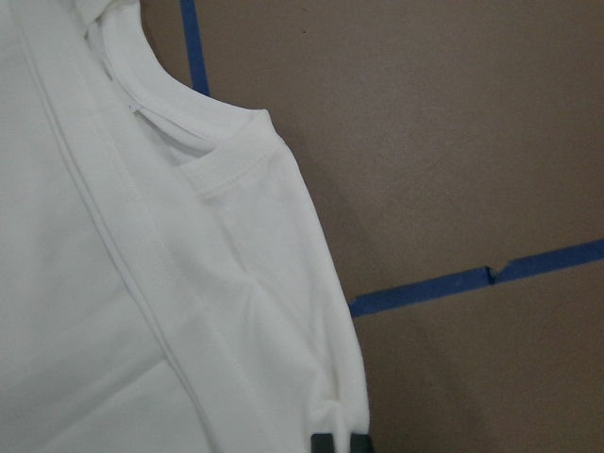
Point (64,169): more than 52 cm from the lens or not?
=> no
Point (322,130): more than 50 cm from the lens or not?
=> no
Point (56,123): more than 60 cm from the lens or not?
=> no
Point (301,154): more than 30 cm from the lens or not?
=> no
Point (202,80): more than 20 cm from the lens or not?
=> yes
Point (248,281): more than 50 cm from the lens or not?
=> no
